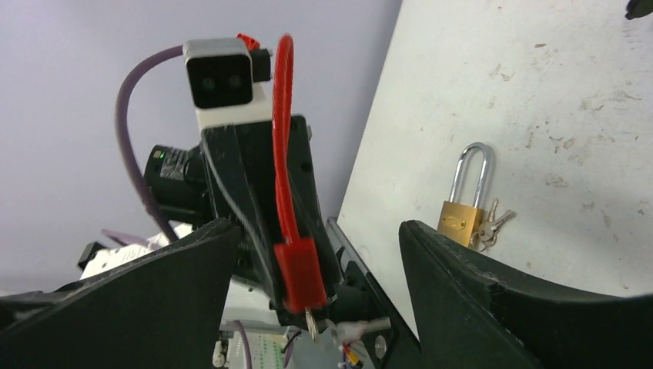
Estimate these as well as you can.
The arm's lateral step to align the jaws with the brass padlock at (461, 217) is 15cm to the right.
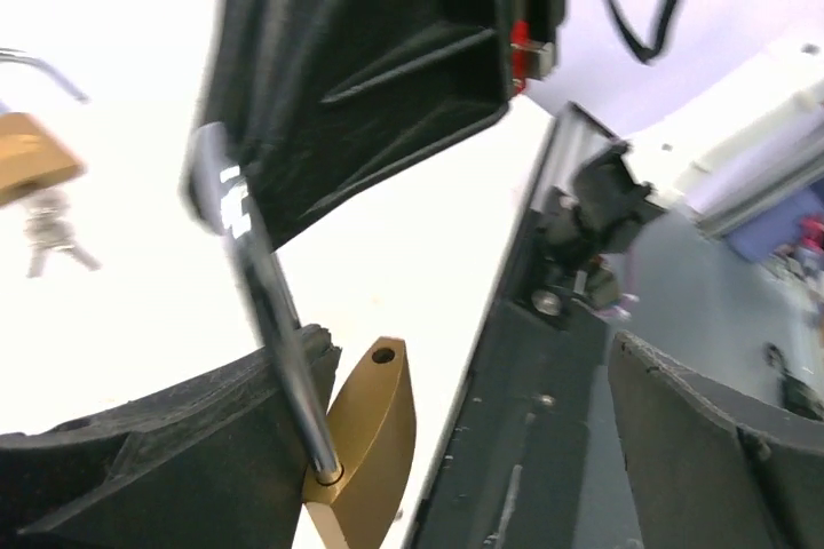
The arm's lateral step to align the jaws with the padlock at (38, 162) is 29cm to the left.
